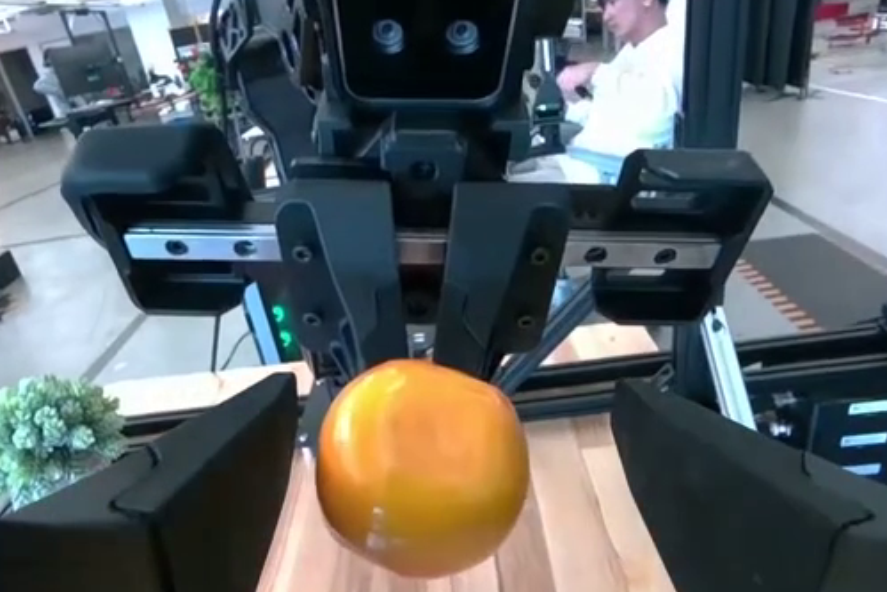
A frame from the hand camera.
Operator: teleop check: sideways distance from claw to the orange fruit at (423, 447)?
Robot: 0.7 centimeters to the left.
